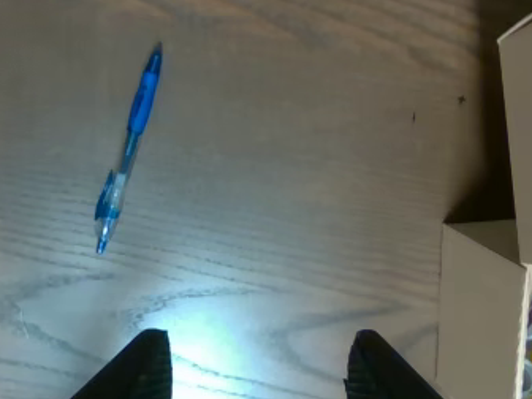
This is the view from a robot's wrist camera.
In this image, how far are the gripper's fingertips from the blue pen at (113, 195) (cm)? around 27.4 cm
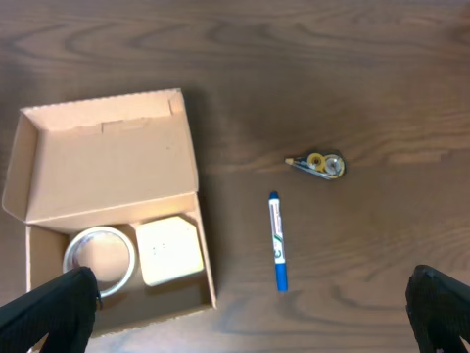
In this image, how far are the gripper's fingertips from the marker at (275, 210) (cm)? around 37.9 cm
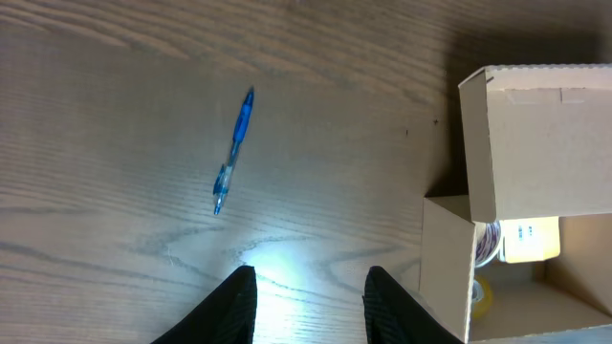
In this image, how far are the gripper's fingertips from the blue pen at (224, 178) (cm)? around 27.2 cm
